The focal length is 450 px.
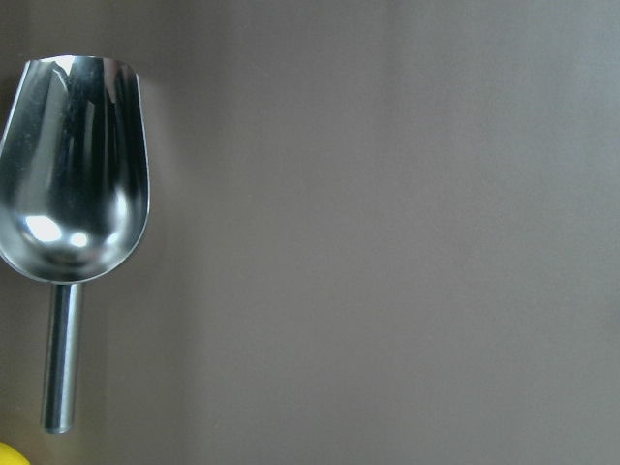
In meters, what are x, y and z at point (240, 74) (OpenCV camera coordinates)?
(-0.049, -0.108, 0.309)

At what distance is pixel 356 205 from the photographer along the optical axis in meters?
0.328

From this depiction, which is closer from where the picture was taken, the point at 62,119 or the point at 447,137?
the point at 62,119

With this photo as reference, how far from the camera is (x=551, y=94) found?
0.325m

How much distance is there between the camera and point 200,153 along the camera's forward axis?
315 mm

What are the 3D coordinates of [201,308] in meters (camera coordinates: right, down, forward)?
(-0.082, 0.057, 0.332)

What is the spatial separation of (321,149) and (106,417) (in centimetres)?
25.8

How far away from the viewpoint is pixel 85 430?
33.9 cm

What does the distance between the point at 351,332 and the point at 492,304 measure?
0.367 ft

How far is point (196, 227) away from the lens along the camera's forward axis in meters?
0.322

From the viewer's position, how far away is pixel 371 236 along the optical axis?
13.09 inches

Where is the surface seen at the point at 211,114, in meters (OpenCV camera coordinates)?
(-0.069, -0.081, 0.311)

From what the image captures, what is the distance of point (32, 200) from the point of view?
0.284 meters

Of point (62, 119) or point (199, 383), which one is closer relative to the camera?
point (62, 119)

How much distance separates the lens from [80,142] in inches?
11.42

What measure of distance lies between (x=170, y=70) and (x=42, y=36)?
0.085 meters

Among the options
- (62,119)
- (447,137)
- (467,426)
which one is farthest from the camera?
(467,426)

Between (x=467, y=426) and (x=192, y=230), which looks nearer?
(x=192, y=230)

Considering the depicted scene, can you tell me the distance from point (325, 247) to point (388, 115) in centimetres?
10.5

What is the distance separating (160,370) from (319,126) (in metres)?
0.216

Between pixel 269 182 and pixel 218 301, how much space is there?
9.6 centimetres

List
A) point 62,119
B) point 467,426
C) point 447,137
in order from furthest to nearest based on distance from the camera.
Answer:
point 467,426, point 447,137, point 62,119

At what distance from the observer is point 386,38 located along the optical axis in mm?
312
